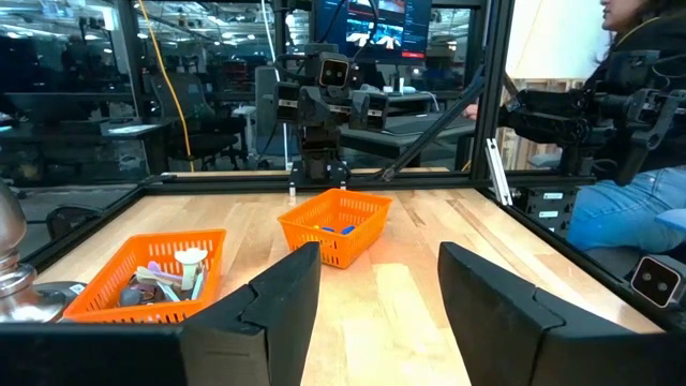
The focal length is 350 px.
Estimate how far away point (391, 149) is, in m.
1.014
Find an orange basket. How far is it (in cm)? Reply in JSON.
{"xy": [339, 209], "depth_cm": 59.9}
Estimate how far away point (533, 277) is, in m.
0.451
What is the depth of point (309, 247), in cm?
10.0
